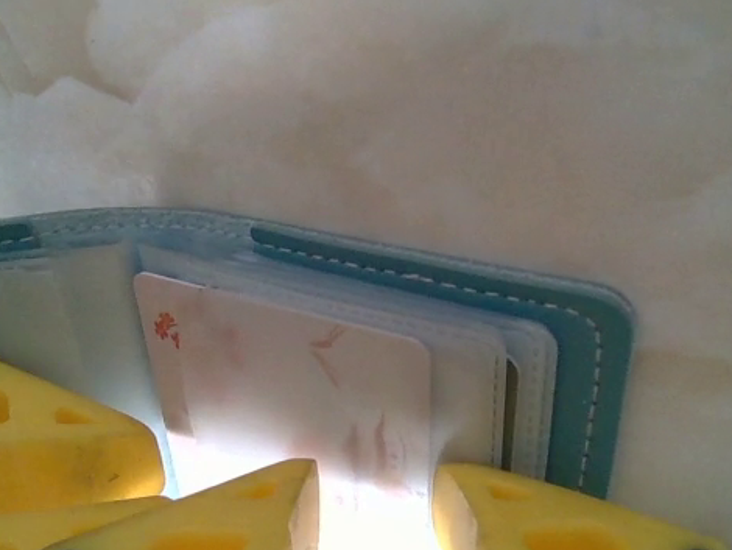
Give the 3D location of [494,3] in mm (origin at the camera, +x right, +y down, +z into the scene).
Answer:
(14, -30, 66)

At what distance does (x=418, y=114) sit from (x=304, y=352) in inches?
1.58

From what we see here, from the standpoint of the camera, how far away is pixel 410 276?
0.086m

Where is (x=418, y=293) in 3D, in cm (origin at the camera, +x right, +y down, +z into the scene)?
(0.7, 0.3, 8.6)

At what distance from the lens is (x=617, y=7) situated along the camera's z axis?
60 millimetres

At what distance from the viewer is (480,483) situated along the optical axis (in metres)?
0.081

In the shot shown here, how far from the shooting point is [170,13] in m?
0.090

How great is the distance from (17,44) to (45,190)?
0.030 metres

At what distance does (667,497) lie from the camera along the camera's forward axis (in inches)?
3.27

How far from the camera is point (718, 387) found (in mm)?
73

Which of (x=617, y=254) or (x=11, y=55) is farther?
(x=11, y=55)

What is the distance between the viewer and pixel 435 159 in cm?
7.8

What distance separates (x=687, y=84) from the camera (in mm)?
60

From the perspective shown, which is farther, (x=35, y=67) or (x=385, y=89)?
(x=35, y=67)

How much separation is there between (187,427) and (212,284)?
0.033m

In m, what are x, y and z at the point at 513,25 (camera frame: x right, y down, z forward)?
(0.016, -0.027, 0.066)

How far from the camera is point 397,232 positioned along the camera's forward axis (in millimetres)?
87

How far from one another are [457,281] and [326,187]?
2.4 centimetres

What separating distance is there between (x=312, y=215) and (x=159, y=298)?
32 millimetres

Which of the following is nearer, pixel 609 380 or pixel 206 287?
pixel 609 380

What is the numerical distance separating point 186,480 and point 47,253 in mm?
52
